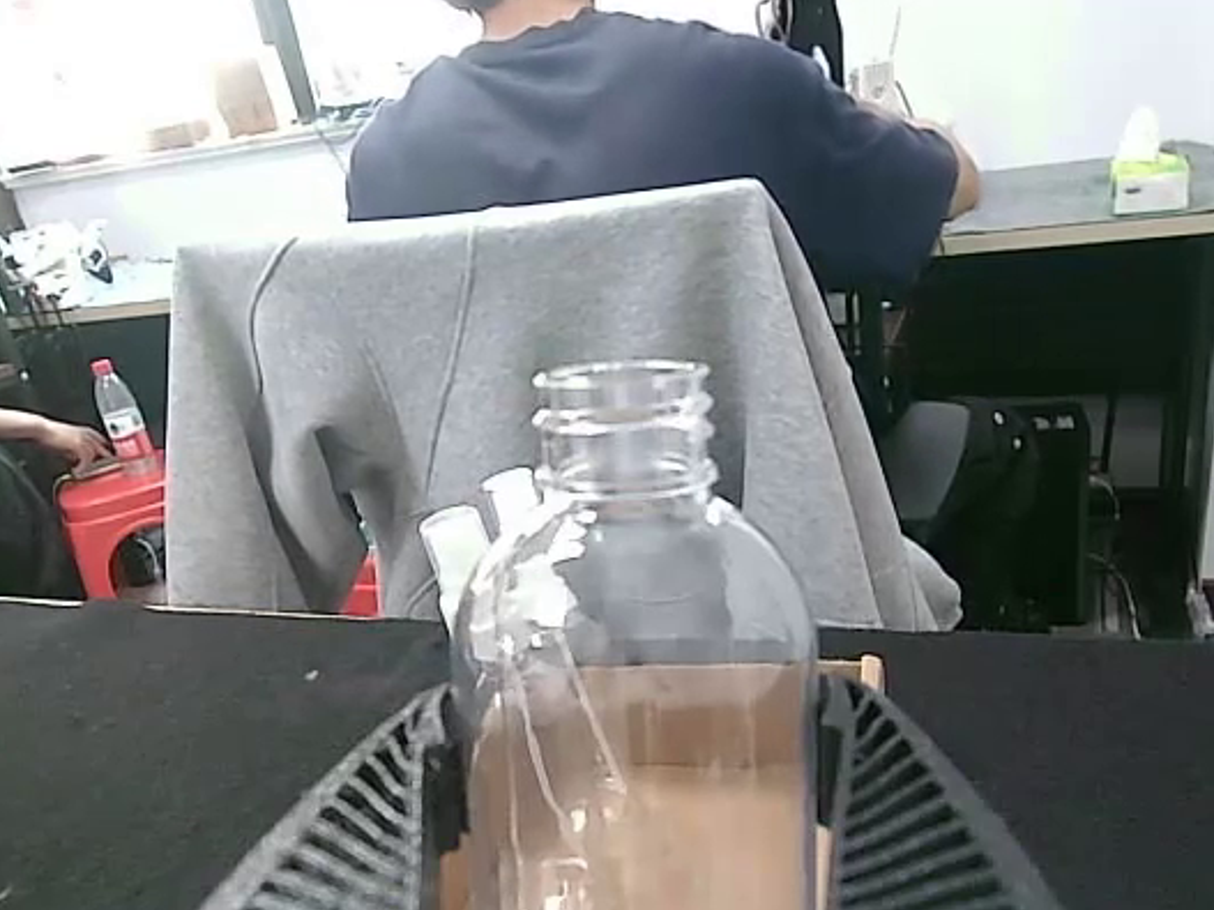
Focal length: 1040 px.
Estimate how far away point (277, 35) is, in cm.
158.0
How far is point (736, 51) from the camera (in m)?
0.676
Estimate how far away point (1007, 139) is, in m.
1.330
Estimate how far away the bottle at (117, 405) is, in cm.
127.0
